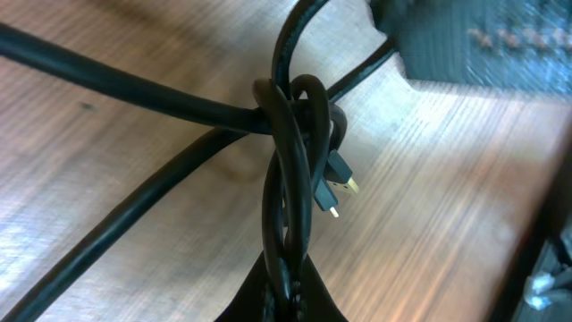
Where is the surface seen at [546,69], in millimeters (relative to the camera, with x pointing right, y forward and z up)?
(57, 63, 20)

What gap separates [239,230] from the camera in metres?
0.150

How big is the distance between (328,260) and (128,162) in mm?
125

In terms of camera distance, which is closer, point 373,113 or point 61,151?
point 61,151

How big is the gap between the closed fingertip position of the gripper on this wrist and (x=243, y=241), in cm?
6.1

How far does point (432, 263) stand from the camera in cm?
23.1

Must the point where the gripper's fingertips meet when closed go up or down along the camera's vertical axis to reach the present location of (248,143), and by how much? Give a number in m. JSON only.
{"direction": "up", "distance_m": 0.043}

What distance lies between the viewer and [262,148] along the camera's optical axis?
0.153m

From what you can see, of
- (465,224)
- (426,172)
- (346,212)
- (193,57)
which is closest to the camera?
(193,57)

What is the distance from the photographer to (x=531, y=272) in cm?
28.3

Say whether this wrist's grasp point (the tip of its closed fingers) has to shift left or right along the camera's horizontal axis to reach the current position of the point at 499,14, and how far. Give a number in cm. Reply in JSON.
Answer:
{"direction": "right", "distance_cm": 4.5}

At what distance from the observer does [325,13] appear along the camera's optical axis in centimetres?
16.6

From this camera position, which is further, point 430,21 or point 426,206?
point 426,206

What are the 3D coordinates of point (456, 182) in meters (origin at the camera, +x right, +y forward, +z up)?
(0.141, 0.239, -0.017)

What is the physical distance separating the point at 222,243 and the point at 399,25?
0.402 ft

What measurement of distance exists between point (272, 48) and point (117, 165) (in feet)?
0.305

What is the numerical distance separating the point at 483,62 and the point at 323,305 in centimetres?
6.4

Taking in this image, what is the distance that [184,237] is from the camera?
13.7 cm

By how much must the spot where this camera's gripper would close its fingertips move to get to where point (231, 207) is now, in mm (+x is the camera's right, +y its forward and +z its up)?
(-27, 52, 10)

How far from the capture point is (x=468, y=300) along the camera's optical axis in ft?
0.864

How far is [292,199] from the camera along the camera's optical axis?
0.073 metres

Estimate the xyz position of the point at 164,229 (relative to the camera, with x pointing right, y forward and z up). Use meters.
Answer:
(-0.056, 0.132, -0.031)

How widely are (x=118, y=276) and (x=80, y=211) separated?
3.3 centimetres

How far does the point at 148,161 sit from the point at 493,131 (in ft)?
0.936

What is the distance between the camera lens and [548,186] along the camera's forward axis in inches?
12.78

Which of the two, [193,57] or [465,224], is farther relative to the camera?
[465,224]

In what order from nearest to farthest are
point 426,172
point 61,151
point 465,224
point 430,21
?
point 430,21 → point 61,151 → point 426,172 → point 465,224
